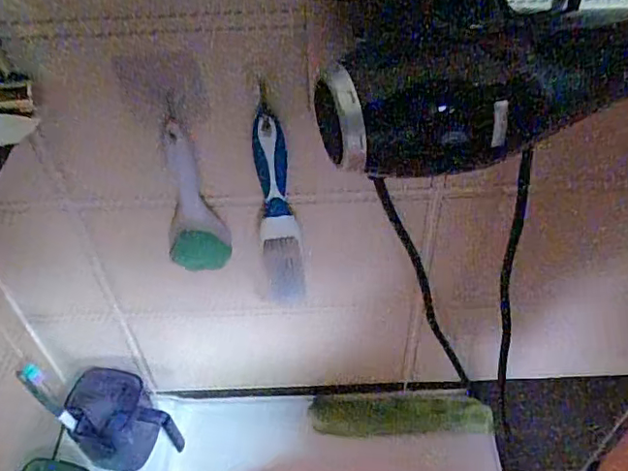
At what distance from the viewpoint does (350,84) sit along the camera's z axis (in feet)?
0.930

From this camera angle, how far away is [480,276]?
56.7 cm

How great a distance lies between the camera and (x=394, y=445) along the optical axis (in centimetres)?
69.6

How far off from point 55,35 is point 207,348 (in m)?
0.367

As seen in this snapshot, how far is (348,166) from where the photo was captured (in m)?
0.310

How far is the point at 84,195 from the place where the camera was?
46.8 centimetres

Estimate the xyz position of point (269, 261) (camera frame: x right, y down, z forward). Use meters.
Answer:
(-0.041, 0.024, 0.535)

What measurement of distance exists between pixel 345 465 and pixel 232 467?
0.139 metres

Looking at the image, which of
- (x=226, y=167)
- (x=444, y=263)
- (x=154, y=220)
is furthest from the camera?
(x=444, y=263)

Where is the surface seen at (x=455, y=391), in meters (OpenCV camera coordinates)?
(0.172, 0.190, 0.693)

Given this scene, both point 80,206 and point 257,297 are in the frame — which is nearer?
point 80,206

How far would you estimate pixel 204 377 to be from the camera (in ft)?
2.173

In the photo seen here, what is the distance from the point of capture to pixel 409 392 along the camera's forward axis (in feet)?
2.299

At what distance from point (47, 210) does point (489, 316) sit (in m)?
0.443

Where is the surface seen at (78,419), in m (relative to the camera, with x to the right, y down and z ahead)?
(-0.244, 0.191, 0.590)

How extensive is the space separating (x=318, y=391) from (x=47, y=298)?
0.330 m

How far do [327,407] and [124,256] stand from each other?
0.323m

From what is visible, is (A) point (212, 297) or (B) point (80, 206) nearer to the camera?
(B) point (80, 206)

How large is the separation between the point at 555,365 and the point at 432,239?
0.291 metres

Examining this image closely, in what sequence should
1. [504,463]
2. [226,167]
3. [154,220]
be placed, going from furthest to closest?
[504,463], [154,220], [226,167]

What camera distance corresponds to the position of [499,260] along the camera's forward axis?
548 mm

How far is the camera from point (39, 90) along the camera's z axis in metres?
0.391

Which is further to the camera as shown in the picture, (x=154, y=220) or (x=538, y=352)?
(x=538, y=352)
